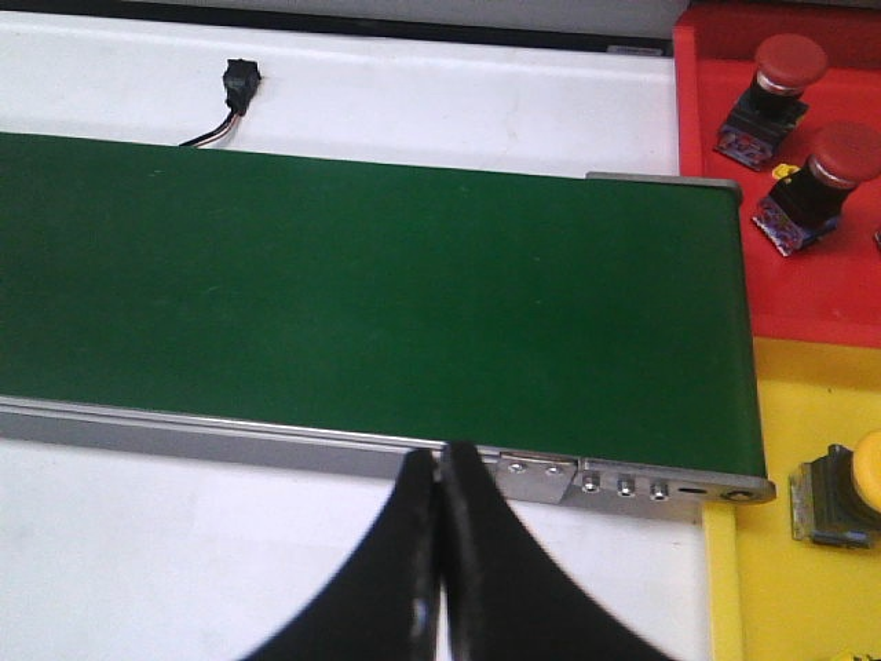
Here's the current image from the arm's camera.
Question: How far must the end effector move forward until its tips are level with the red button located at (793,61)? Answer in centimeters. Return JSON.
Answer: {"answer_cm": 30.6}

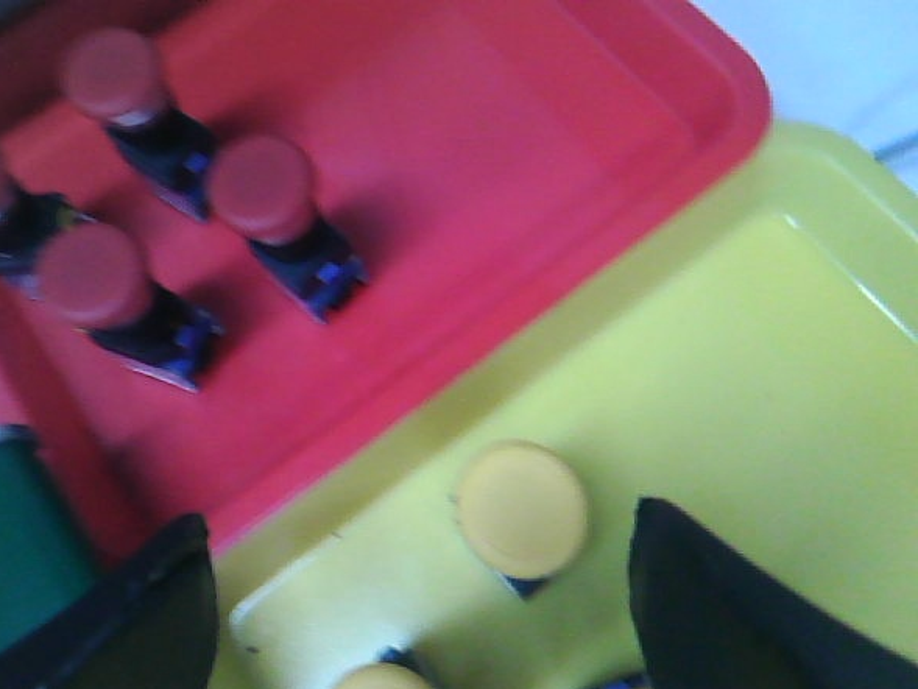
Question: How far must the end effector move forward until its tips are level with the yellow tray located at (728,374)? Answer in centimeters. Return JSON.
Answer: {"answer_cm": 18.6}

